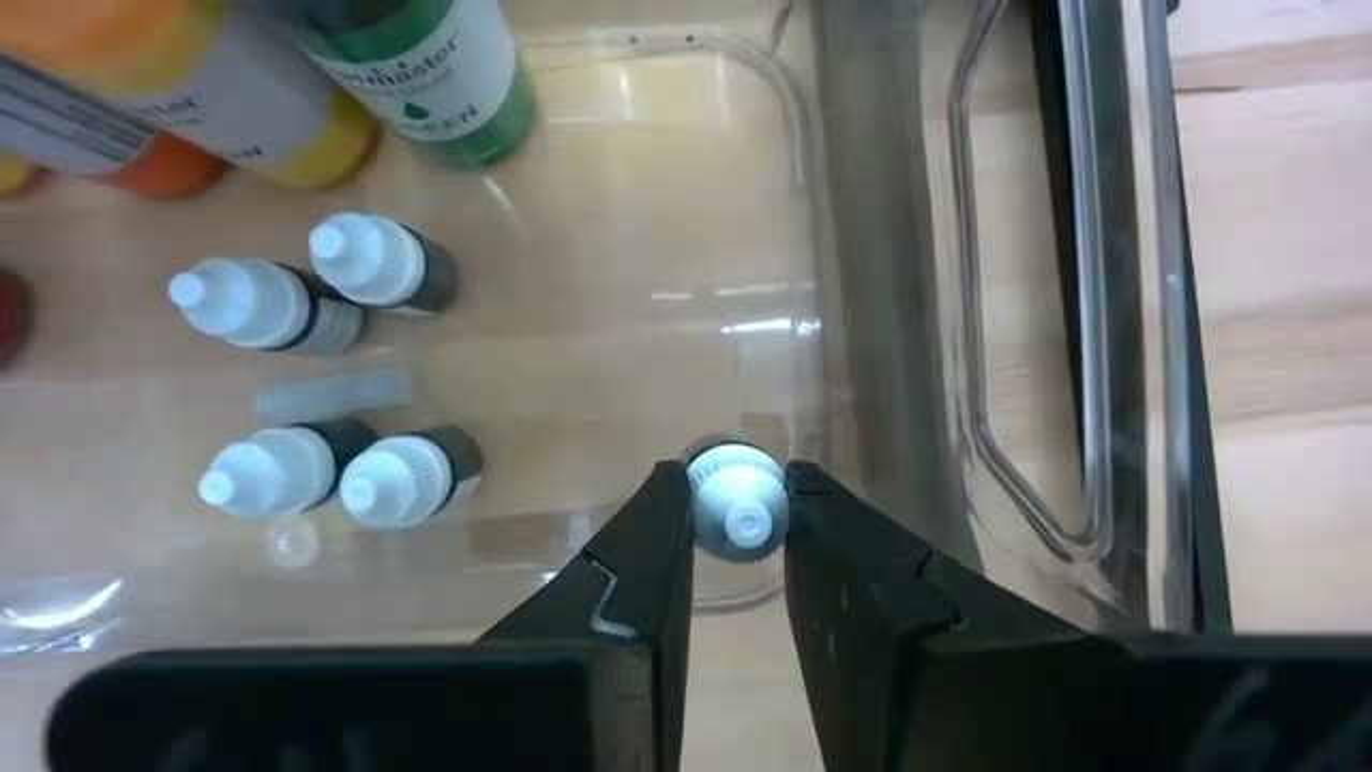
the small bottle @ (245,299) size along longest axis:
4 cm
